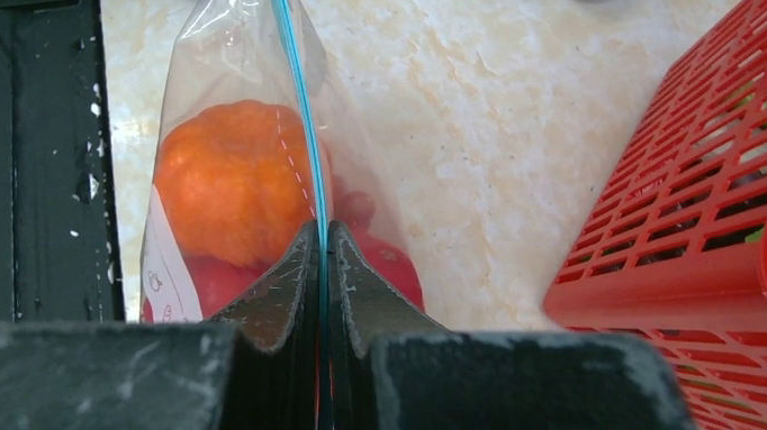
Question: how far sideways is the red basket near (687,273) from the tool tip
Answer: 143 mm right

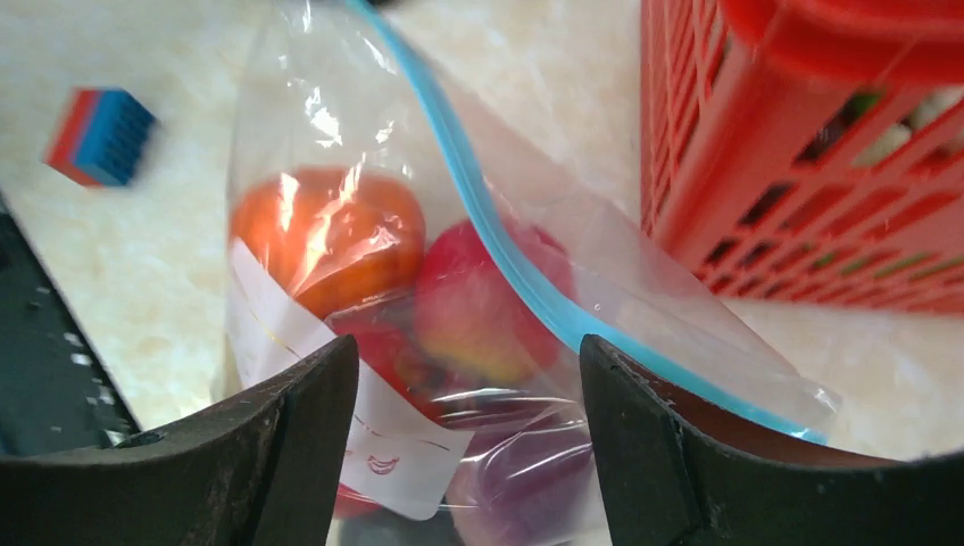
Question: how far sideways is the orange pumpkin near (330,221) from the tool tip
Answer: 55 mm left

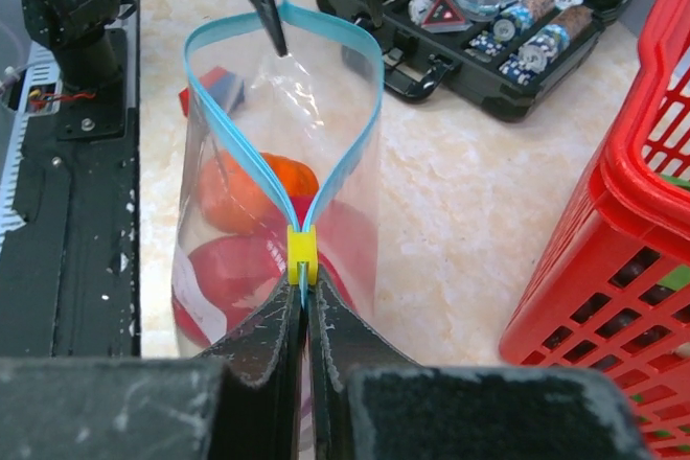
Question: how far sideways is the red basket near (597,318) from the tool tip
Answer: 157 mm right

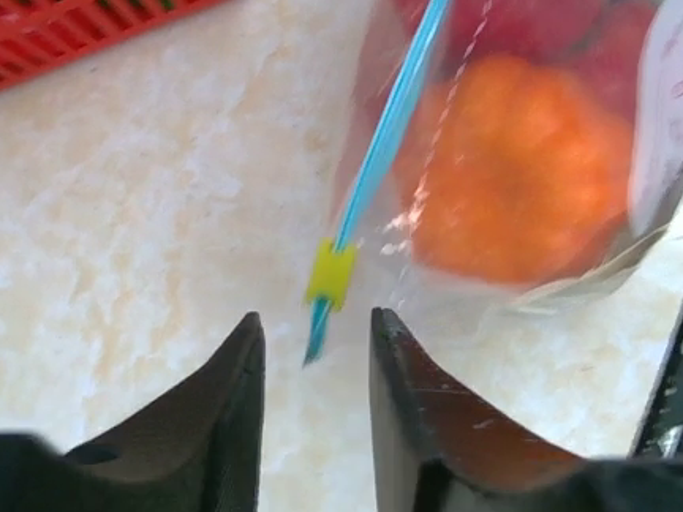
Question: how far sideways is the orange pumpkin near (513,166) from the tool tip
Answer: 59 mm right

